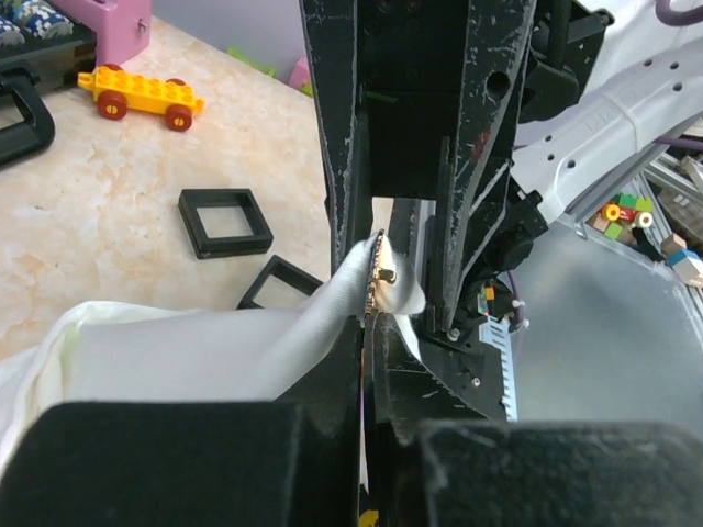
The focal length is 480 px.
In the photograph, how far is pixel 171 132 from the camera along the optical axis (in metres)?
0.52

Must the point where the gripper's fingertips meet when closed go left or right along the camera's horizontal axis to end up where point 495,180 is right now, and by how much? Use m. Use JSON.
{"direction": "right", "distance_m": 0.052}

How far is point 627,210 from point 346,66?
2.678ft

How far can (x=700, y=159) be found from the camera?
4.009ft

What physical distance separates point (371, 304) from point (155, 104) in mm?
457

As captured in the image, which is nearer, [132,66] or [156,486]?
[156,486]

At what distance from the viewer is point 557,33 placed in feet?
0.87

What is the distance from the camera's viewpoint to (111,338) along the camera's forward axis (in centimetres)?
31.6

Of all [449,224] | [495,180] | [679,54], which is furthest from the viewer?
[679,54]

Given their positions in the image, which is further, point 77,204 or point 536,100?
point 77,204

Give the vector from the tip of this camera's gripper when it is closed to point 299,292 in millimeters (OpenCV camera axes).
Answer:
(-56, 8, 307)

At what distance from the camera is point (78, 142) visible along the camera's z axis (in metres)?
0.46

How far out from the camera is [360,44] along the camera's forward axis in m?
0.17

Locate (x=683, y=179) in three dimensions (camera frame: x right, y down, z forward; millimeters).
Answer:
(861, -218, 1182)

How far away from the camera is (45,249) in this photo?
14.81 inches

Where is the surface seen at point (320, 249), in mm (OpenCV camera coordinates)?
(-33, -15, 507)

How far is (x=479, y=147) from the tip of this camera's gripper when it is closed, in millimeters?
68

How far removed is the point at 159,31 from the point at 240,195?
1.036 feet

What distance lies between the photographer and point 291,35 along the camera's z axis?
2.307 ft

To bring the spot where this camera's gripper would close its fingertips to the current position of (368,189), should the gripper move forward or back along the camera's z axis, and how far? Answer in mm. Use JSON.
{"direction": "forward", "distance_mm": 38}

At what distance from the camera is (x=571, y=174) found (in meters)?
0.42

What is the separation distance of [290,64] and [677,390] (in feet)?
2.38

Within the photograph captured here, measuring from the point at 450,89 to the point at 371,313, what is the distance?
0.311 feet

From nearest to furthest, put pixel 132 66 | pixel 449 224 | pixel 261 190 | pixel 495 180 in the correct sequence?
pixel 449 224 < pixel 495 180 < pixel 261 190 < pixel 132 66

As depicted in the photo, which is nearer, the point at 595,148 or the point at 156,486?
the point at 156,486

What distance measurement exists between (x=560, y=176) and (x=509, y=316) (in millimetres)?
202

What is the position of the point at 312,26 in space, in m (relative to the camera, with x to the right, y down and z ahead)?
(-0.013, -0.080, 0.160)
